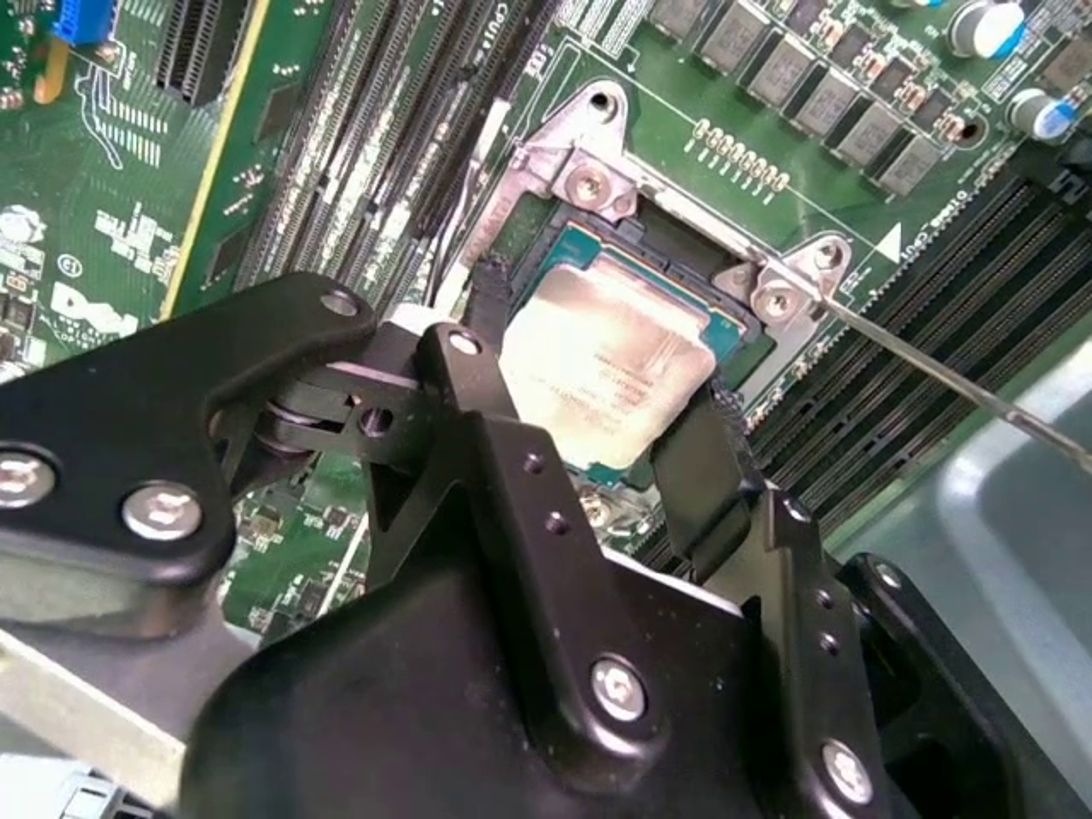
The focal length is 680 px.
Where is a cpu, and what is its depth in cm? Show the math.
Location: (615, 350)
Opposite edges: (532, 288), (679, 413)
Size in the image = √((679 - 532)² + (413 - 288)²) = 193 px
Physical size ≈ 4.4 cm
Distance from the camera = focal length × physical size / size in the image = 680 × 4.4 / 193 = 15.5 cm
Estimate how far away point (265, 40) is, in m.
0.095
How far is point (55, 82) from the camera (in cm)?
12.0
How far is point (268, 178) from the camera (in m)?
0.128
